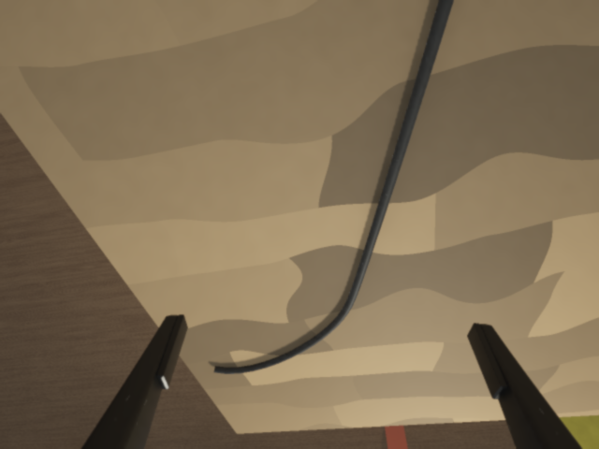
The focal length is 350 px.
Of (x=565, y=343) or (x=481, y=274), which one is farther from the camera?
(x=565, y=343)

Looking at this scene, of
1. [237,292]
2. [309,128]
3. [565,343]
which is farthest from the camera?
[565,343]

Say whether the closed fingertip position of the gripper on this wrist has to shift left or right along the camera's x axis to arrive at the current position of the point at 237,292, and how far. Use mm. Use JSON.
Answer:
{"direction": "left", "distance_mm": 59}

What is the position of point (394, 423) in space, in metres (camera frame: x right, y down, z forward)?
(0.110, 0.230, 0.404)

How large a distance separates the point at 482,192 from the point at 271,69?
0.143 metres

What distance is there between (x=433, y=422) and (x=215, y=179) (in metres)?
0.375

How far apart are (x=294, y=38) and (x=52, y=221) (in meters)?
1.185

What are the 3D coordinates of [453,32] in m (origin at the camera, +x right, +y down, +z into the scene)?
(0.071, -0.089, 0.161)

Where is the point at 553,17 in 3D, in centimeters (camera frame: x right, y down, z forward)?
(11.3, -9.3, 15.6)

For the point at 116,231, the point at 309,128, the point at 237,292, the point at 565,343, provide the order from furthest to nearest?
the point at 565,343 → the point at 237,292 → the point at 116,231 → the point at 309,128

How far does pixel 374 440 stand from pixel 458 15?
7.364ft

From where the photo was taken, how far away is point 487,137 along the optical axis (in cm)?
19.1

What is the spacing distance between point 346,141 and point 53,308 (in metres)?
1.541

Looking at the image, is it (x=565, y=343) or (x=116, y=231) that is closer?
(x=116, y=231)

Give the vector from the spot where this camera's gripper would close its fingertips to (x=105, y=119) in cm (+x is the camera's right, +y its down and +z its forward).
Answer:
(-11.8, -9.5, 6.5)

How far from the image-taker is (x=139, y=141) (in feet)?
0.657

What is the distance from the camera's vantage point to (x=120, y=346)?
4.855 ft

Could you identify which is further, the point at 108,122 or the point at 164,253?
the point at 164,253

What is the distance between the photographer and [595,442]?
42.31 inches

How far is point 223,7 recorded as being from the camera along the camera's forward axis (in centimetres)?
15.8

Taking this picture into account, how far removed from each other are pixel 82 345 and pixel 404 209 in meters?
1.689

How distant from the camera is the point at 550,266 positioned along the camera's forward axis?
0.809ft

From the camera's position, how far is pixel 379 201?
0.215 metres

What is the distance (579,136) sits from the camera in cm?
18.9

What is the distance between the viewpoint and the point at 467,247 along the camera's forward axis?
0.239 m

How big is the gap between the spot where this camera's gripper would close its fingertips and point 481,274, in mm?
176

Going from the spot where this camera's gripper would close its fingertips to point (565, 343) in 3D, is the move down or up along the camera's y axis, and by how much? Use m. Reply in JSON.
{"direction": "down", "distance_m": 0.066}
